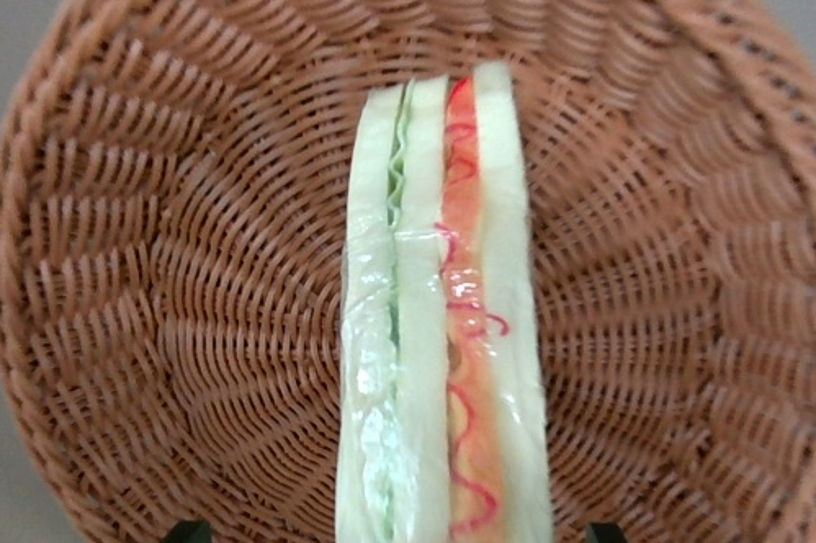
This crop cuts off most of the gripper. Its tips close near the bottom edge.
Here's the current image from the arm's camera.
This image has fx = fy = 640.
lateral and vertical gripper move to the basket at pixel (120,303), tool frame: left 0.118 m / up 0.048 m
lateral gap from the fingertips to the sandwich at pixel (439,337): right 0.009 m
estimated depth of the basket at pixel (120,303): 0.249 m
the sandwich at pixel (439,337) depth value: 0.151 m
